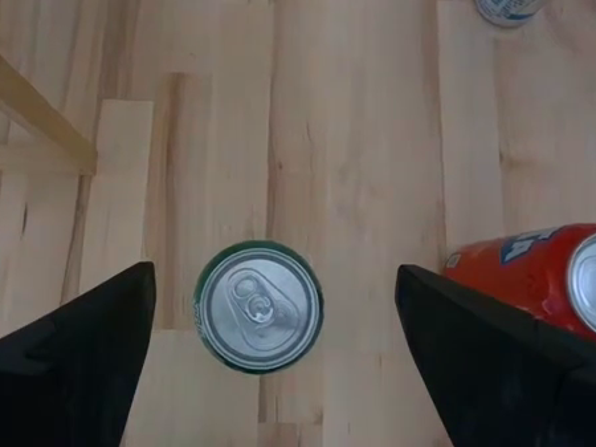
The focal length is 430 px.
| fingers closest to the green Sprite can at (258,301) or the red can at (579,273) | The green Sprite can |
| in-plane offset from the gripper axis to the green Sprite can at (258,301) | Left 0.5 cm, down 4.9 cm |
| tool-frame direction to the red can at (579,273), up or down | Down |
